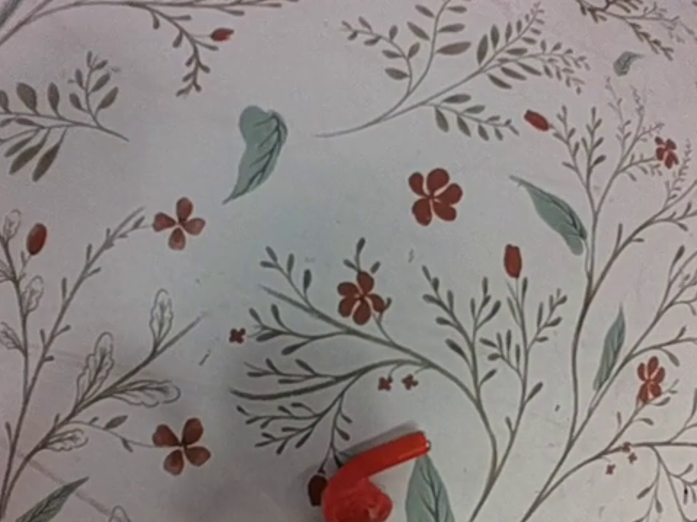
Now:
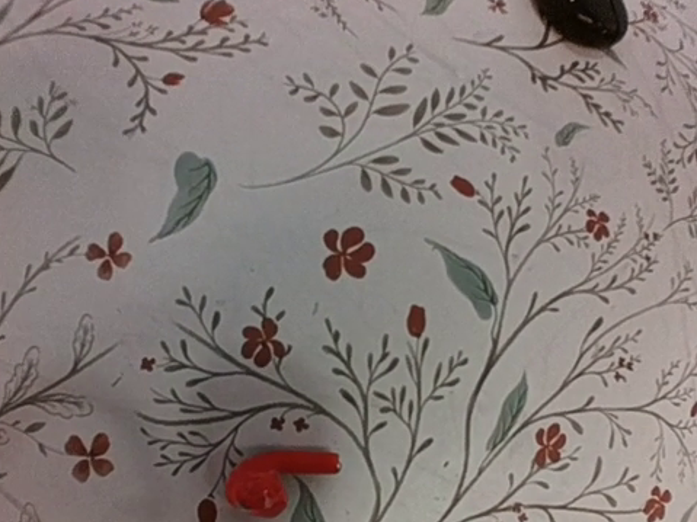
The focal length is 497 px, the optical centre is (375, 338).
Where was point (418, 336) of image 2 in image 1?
[516, 277]
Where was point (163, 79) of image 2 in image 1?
[211, 35]
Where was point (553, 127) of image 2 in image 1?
[610, 57]
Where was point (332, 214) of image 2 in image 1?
[413, 157]
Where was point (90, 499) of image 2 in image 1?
[187, 493]
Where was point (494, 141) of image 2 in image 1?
[558, 74]
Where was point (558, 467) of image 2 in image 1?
[660, 402]
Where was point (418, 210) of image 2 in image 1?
[498, 147]
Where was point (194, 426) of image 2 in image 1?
[296, 397]
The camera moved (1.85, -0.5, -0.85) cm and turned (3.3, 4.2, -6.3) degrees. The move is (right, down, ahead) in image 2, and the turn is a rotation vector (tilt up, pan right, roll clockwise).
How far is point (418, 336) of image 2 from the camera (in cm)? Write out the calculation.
In image 1: (516, 277)
Lens distortion: small
Corrected for the turn = (516, 277) rotated by (-3.3, -4.2, 6.3) degrees = (481, 320)
Parallax in x = 481 - 418 = 63 px
Pixels from centre = 481 - 375 = 106 px
Depth = (focal length · move right - pixels from centre · move ahead) / parallax = (497 · 1.85 - 106 · (-0.85)) / 63 = (919.45 - (-90.1)) / 63 = 1009.55 / 63 = 16.0 cm
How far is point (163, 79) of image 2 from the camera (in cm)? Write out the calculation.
In image 1: (211, 35)
Lens distortion: too large to triangulate
Depth ≈ 12.7 cm
